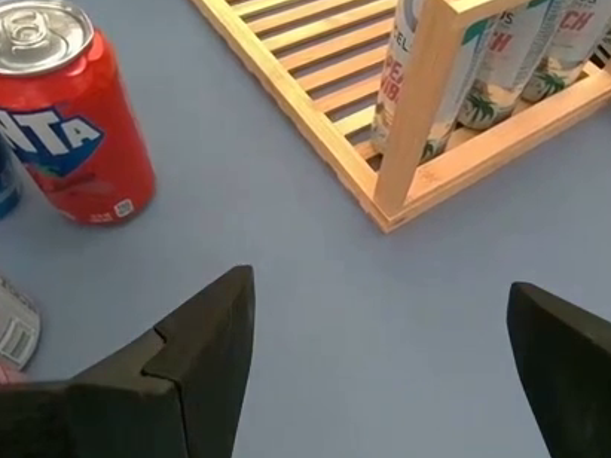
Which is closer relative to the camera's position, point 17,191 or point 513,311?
point 513,311

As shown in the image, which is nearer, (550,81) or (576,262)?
(576,262)

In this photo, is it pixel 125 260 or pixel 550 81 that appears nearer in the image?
pixel 125 260

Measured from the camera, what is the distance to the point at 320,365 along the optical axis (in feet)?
0.904

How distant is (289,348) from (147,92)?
0.232 m

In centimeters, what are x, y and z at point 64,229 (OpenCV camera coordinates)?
(-15.1, 0.0, 31.8)

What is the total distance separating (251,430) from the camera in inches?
10.14

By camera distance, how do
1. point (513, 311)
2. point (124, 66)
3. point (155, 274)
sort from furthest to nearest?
point (124, 66) → point (155, 274) → point (513, 311)

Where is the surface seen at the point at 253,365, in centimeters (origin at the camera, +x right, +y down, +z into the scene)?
(-2.9, 7.6, 27.5)

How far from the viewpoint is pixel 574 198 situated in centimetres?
34.2

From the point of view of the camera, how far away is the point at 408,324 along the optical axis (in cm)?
28.9

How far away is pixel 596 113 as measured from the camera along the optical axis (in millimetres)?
390

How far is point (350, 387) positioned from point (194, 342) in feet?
0.720

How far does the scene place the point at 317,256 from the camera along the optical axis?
31.2 centimetres

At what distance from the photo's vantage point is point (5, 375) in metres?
0.196

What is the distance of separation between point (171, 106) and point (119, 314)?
0.551 feet

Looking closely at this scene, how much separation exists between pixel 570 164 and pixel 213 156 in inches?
10.73

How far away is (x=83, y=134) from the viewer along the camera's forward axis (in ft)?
0.819

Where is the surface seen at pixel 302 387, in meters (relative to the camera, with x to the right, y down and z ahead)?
(-0.001, 0.088, 0.269)

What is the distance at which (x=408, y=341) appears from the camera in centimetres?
28.4

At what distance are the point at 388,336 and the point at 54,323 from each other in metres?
0.191

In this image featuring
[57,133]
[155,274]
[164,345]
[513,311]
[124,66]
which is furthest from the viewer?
[124,66]

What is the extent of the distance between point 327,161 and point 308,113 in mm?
40
